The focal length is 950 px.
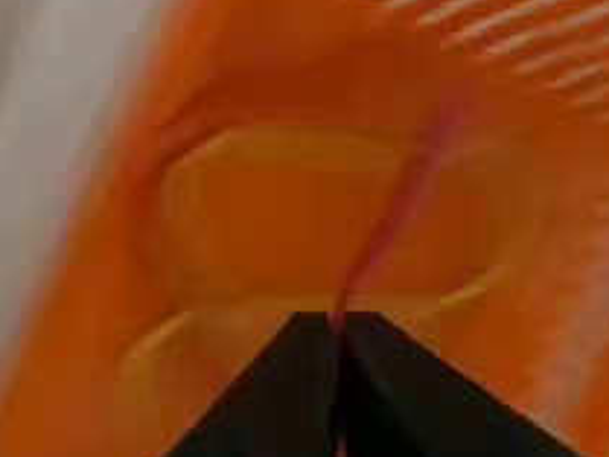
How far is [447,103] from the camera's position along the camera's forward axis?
18.8 centimetres

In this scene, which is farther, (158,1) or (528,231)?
(528,231)

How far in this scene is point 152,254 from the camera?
176 millimetres

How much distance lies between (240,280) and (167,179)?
2.4 cm

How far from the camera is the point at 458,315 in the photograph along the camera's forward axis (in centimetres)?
19.5

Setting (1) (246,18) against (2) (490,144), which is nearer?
(1) (246,18)

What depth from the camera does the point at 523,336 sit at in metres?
0.20

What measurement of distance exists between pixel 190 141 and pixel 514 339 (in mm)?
79

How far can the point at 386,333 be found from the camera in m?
0.10

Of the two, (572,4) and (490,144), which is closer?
(572,4)

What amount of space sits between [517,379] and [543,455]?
0.13 m

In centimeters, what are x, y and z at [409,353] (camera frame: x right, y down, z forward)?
(1.0, 1.3, 9.7)

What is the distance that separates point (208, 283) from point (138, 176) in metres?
0.03

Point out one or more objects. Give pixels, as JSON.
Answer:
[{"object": "thin red rubber band", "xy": [400, 202]}, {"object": "yellow band", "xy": [298, 213]}]

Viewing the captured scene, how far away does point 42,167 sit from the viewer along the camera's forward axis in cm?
17.2

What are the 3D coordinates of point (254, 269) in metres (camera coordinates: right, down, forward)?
(-0.010, 0.008, 0.183)

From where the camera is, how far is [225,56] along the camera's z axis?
6.81 inches

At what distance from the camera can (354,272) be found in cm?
18.9
